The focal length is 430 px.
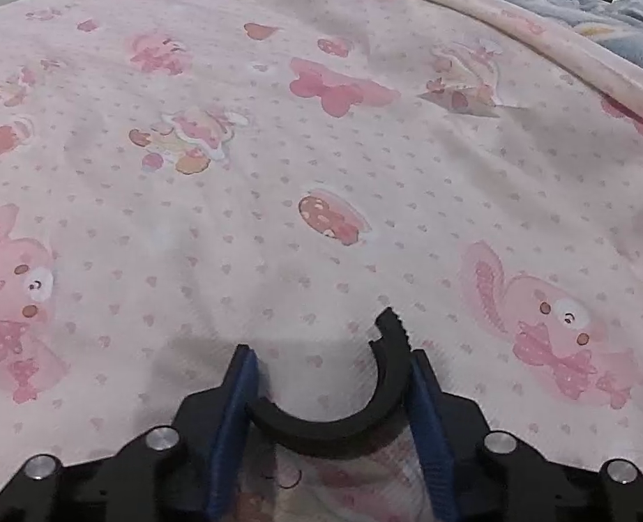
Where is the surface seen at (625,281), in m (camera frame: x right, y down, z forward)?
(0.131, 0.010, 0.151)

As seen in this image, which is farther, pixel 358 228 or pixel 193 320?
pixel 358 228

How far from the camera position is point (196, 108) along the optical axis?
203 millimetres

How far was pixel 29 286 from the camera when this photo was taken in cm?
12.0

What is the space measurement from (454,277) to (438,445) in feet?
0.259

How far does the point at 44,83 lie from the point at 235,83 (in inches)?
4.81

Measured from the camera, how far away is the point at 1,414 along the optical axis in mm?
91

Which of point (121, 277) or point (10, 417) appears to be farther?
point (121, 277)

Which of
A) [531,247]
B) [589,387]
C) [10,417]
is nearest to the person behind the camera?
[10,417]

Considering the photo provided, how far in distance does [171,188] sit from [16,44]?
9.61 inches

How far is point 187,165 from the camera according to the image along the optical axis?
0.564ft

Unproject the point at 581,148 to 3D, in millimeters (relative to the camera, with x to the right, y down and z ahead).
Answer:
(144, -62, 201)

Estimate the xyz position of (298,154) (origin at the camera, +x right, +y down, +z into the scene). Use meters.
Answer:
(-0.010, -0.047, 0.187)

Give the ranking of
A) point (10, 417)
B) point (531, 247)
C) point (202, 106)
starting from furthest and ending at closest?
point (202, 106) → point (531, 247) → point (10, 417)

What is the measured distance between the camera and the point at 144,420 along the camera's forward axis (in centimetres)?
10.1

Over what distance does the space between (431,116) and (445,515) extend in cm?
19.7

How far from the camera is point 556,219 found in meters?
0.169

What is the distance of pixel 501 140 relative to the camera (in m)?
0.208

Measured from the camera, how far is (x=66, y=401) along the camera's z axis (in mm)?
99

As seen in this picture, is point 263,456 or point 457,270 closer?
point 263,456

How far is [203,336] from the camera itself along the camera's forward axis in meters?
0.122

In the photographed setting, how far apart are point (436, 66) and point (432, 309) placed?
16.4 centimetres

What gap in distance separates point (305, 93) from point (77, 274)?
155 millimetres
